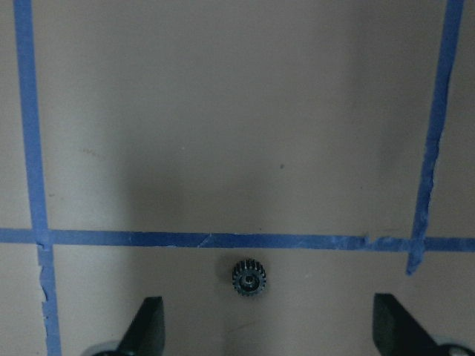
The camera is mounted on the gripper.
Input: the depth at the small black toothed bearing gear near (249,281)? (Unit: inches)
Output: Roughly 8.8 in.
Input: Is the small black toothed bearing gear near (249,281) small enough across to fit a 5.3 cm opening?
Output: Yep.
